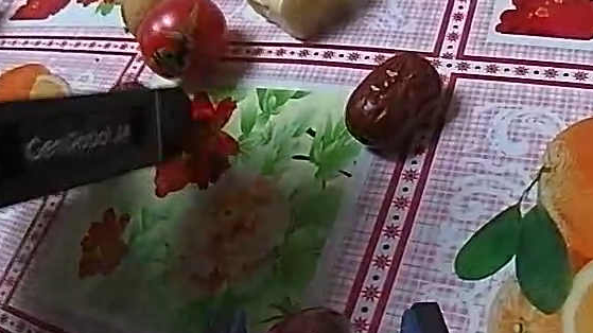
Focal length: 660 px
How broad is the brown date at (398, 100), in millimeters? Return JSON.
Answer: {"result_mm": 30}
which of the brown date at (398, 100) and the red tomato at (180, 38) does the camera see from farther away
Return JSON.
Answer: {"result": "red tomato"}
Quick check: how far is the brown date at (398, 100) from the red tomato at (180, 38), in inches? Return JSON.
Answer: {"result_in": 3.1}
